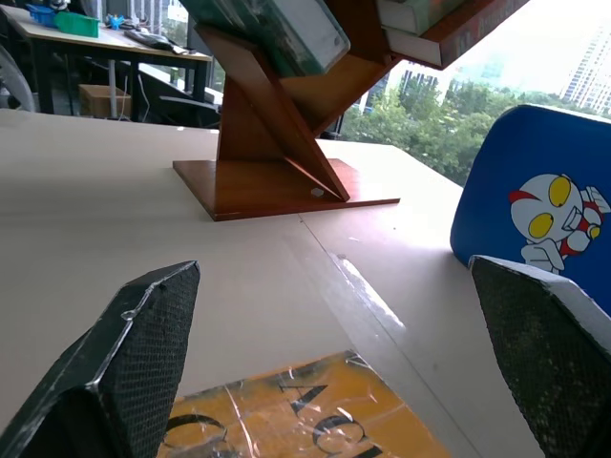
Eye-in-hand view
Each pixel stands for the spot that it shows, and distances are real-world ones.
The estimated distance from the spot at (255, 437) to the spot at (377, 339) is 129 mm.
In the comparison between the spot at (249, 230) and the spot at (311, 212), the closer to the camera is the spot at (249, 230).
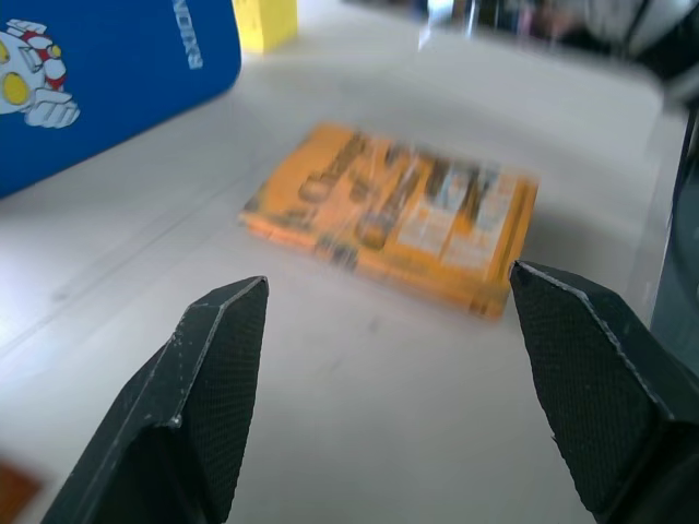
The estimated distance from the spot at (649, 492) to the spot at (293, 195) is 241 mm.
In the comparison between the spot at (258, 31) and the spot at (345, 242), the closer to the camera is the spot at (345, 242).
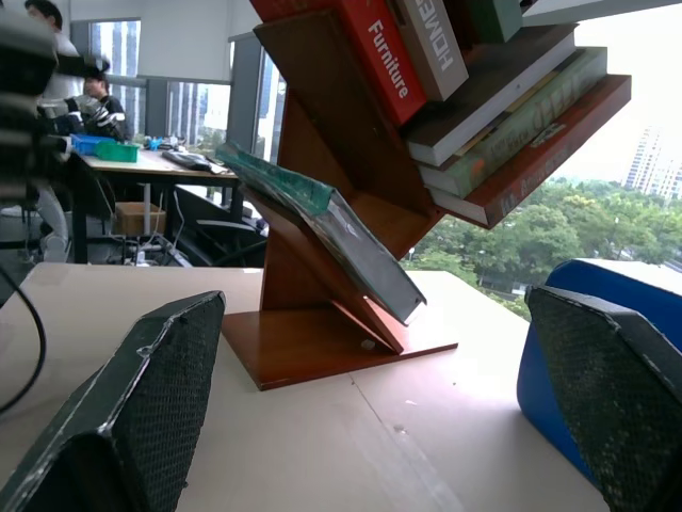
The estimated distance from the spot at (87, 396) to the spot at (336, 149) is 472 mm.
In the comparison between the spot at (87, 396) and the spot at (398, 496), the closer to the camera is the spot at (87, 396).
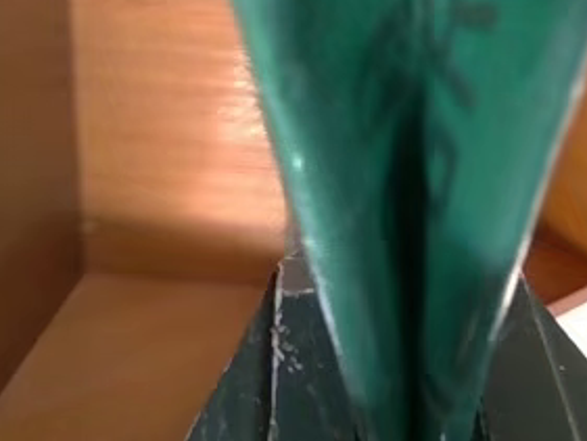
The estimated distance from the spot at (554, 381) to the spot at (585, 385) is 3 mm.
